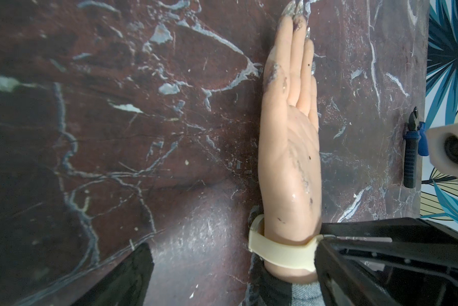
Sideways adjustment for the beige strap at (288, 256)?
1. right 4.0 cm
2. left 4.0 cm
1. right 4.0 cm
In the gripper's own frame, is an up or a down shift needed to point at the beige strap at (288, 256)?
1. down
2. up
1. down
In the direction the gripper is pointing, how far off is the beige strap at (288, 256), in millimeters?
16 mm
